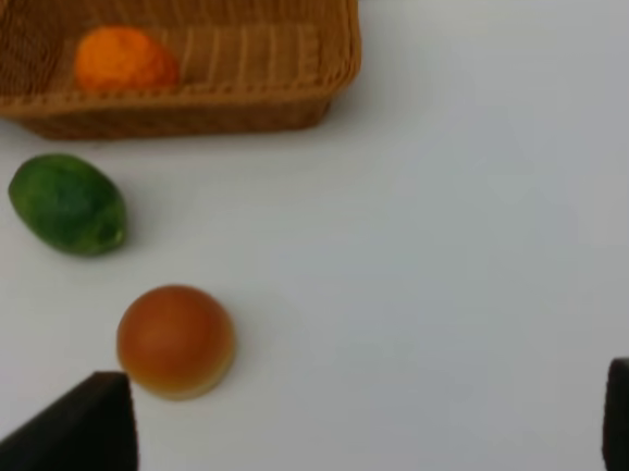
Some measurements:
If y grows downward from the top of the photo, does the red-orange peach-like fruit seen at <175, 339> have a bigger y than the green fruit seen at <69, 205>? -> Yes
Cutting away the image from the top down, is the orange seen at <123, 60> gone before the green fruit seen at <69, 205>? -> Yes
Does the red-orange peach-like fruit seen at <175, 339> sit sideways between the green fruit seen at <69, 205> and the image's right edge? -> Yes
Where would the red-orange peach-like fruit seen at <175, 339> land, bottom or top, once the image is given a quarter-turn counterclockwise? -> Bottom
